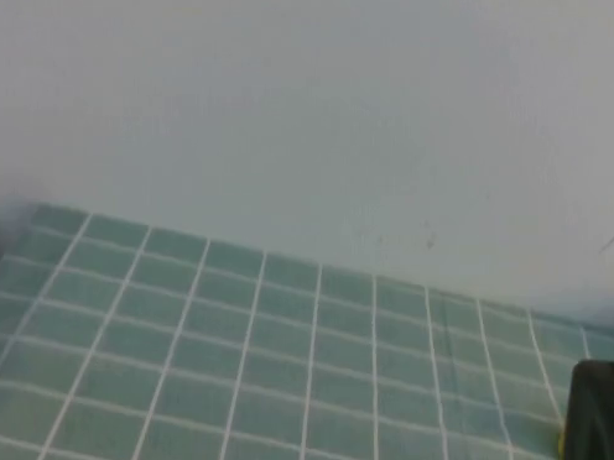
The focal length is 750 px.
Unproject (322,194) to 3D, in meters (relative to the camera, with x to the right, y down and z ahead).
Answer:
(0.011, -0.026, 0.559)

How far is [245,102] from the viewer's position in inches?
20.21

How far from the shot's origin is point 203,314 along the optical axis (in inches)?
20.53

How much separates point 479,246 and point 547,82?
0.15m

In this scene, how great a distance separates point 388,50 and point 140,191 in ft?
0.69

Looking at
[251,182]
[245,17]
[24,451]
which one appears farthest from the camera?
[251,182]

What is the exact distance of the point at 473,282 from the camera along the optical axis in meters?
0.61

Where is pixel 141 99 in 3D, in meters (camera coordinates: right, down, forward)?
(-0.111, -0.088, 0.516)

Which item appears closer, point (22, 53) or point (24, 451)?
point (24, 451)

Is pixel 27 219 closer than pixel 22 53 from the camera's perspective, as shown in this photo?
No

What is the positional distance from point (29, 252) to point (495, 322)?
354 mm

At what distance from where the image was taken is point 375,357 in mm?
531

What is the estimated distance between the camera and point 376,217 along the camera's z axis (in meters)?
0.57

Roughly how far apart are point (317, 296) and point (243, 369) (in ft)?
0.33

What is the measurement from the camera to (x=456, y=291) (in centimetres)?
61.4

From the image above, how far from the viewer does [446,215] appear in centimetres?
56.8

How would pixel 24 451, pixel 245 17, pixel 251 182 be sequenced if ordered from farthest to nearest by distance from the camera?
pixel 251 182
pixel 245 17
pixel 24 451

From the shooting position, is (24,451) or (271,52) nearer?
(24,451)

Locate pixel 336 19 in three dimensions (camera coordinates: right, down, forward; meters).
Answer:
(0.018, -0.133, 0.474)

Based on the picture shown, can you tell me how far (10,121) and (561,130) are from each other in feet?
1.25

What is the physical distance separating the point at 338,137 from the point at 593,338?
0.921 feet

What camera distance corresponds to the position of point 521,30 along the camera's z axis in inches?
18.70

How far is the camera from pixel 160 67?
0.50 m
